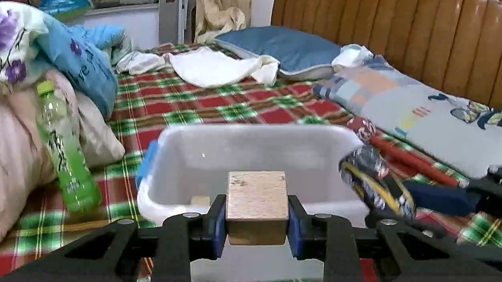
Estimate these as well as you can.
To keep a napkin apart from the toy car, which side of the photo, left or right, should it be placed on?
Left.
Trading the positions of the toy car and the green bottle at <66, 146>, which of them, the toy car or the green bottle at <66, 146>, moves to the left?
The toy car.
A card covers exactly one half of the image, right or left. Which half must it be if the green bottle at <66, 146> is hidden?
Left.
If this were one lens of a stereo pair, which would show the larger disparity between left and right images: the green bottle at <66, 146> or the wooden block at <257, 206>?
The wooden block.
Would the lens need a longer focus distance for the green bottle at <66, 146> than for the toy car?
Yes.
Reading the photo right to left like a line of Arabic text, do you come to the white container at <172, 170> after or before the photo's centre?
After.
